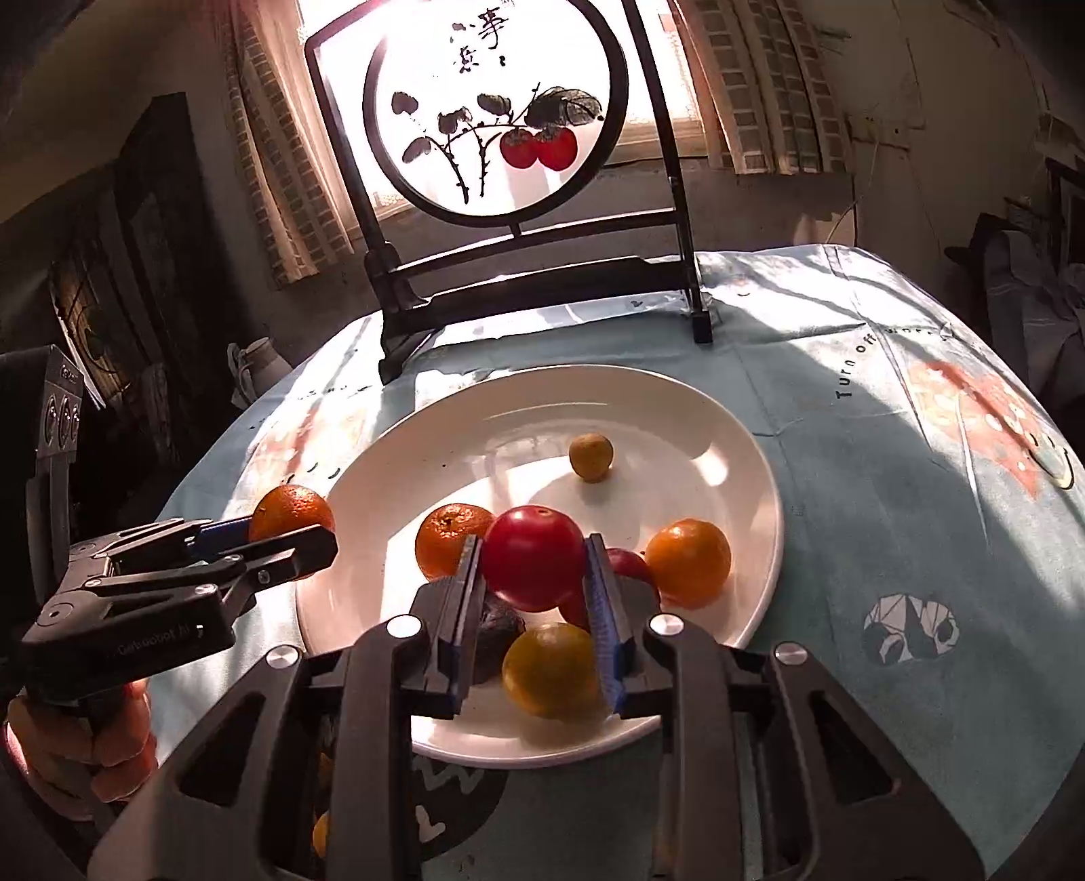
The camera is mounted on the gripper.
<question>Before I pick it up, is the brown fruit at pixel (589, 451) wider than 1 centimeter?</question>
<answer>Yes.</answer>
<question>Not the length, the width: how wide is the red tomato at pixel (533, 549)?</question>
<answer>~2.8 centimeters.</answer>
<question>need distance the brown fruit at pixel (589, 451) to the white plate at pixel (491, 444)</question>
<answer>~8.3 centimeters.</answer>
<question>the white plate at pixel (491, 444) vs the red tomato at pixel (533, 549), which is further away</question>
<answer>The white plate.</answer>
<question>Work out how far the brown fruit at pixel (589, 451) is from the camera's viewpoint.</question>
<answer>~23.6 centimeters.</answer>
